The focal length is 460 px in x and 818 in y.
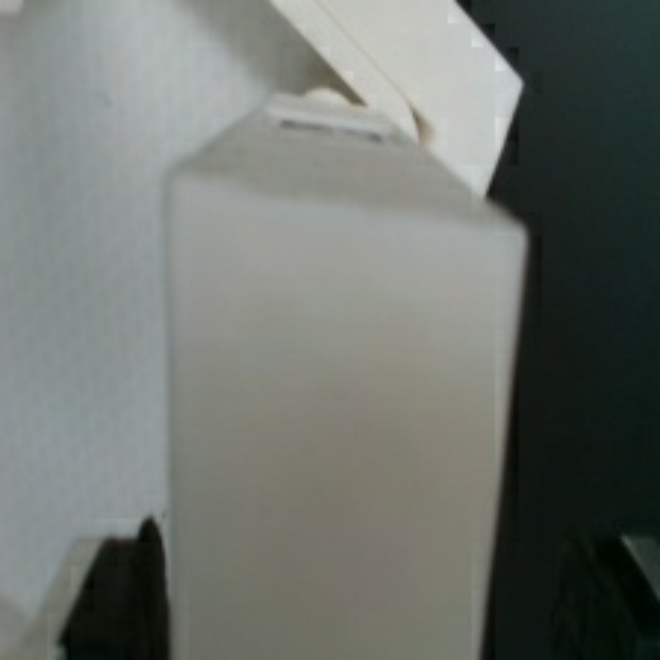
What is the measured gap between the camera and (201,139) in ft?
0.56

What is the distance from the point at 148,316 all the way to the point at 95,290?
0.066 ft

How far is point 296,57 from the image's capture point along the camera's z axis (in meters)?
0.17

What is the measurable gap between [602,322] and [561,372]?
0.065 feet

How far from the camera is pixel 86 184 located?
0.17m

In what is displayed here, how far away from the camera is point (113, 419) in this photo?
18.8cm

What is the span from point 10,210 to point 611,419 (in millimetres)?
244

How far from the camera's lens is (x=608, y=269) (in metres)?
0.19

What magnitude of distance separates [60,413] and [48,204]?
0.05m

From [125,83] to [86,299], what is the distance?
49 millimetres

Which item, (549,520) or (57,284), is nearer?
(57,284)

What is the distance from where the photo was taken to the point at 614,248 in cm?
18.7

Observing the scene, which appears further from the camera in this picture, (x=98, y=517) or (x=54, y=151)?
(x=98, y=517)

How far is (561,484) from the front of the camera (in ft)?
0.67

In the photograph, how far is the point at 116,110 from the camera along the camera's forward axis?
16.8 centimetres

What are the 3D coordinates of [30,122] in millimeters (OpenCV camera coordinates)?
(-109, -41, 167)

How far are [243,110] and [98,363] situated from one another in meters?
0.08

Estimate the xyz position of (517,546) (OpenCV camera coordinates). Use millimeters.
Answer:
(81, 55, 207)

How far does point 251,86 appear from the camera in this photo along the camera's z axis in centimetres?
17.0

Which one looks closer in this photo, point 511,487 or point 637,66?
point 637,66

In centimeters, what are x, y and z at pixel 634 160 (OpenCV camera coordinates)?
(11.7, -3.6, 18.2)
